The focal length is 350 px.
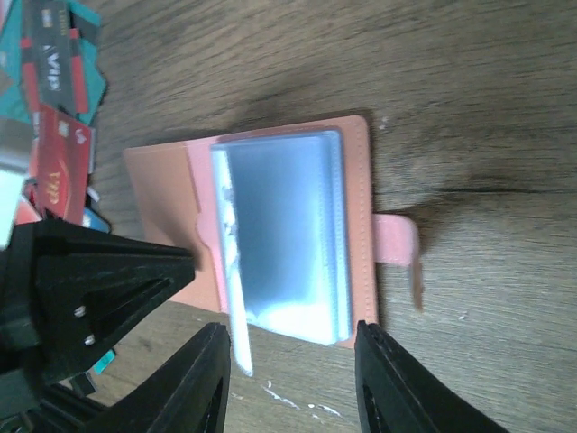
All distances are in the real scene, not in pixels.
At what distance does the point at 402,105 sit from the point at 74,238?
168 mm

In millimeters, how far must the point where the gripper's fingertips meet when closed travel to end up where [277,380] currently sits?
131

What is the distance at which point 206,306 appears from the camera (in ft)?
0.711

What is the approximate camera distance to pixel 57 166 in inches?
10.81

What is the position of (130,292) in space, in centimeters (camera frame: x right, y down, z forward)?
(-8.5, 4.2, 19.1)

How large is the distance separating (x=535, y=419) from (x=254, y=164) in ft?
0.502

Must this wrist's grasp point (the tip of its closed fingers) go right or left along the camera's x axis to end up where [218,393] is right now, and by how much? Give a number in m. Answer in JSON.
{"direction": "left", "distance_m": 0.018}

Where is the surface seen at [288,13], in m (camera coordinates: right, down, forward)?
(0.001, -0.088, 0.151)

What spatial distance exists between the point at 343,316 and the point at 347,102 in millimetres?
93

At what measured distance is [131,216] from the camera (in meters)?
0.250

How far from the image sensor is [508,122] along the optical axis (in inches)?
4.65

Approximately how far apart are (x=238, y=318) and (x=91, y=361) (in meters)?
0.084

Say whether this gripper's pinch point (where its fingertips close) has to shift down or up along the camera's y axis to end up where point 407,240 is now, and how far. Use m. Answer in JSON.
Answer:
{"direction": "up", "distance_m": 0.024}

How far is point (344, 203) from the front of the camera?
0.493 ft

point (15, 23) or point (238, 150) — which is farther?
point (15, 23)

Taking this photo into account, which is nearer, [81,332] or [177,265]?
[81,332]

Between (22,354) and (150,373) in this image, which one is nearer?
(22,354)

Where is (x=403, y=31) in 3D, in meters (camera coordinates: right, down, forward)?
(0.043, -0.068, 0.129)

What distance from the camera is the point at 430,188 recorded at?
137 mm

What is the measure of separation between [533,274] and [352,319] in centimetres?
7.3

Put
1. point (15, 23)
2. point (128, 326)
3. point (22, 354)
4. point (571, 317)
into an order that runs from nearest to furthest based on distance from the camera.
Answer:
1. point (571, 317)
2. point (22, 354)
3. point (128, 326)
4. point (15, 23)

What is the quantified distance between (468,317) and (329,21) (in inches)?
5.23

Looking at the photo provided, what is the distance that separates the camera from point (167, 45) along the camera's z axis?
0.194 meters

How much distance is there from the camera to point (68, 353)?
164mm

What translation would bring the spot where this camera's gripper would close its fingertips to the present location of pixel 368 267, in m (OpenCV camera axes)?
(0.034, -0.012, 0.058)

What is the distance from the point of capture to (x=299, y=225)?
15.2cm

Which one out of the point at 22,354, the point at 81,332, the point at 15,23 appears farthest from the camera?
the point at 15,23
